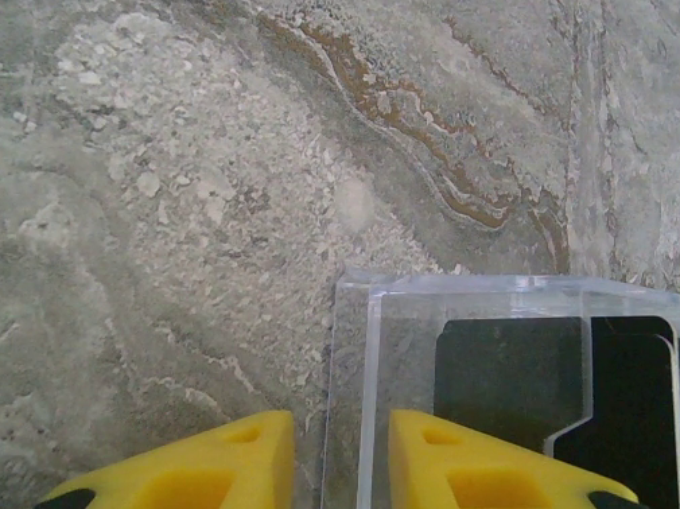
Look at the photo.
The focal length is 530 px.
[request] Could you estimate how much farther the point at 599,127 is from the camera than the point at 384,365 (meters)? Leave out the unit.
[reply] 0.096
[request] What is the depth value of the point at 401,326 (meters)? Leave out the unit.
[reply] 0.126
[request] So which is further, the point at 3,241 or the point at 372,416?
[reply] point at 372,416
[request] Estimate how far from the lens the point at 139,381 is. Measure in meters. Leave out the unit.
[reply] 0.085
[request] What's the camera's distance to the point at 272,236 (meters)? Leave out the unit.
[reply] 0.105
